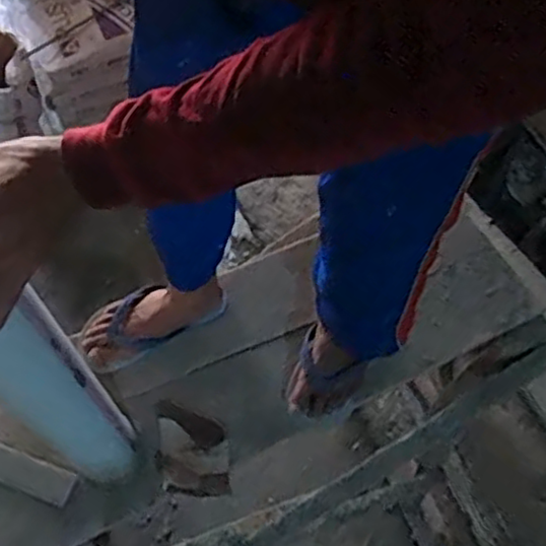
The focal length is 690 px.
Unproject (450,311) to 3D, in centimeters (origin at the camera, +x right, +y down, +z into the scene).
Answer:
(30.5, 6.4, 122.3)

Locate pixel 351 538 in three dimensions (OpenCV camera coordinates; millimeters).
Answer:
(297, 1012, 2768)

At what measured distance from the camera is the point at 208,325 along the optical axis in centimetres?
116.6

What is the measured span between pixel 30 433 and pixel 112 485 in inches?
6.03

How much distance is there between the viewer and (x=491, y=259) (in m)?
1.238

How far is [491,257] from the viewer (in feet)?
4.075

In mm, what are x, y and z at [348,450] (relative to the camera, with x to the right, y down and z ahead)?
(272, 641, 2601)

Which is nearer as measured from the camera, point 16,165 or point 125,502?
point 16,165

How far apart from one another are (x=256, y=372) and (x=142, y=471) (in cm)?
23.2

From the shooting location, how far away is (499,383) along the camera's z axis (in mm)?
1329

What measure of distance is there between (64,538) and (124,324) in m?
0.321

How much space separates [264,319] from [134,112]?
2.531 feet

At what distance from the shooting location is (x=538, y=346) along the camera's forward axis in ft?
4.228

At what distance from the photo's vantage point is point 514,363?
131.2 cm

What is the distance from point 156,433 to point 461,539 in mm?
2003

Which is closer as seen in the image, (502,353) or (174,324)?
(174,324)

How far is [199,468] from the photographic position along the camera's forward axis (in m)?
1.074

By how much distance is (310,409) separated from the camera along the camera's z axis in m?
1.096

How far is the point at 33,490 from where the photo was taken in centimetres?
104.8

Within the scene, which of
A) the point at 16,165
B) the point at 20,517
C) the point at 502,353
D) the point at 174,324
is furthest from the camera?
the point at 502,353

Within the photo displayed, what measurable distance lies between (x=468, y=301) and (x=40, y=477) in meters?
0.758

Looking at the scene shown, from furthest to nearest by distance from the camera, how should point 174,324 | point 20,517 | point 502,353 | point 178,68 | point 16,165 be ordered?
point 502,353 > point 174,324 > point 20,517 > point 178,68 > point 16,165
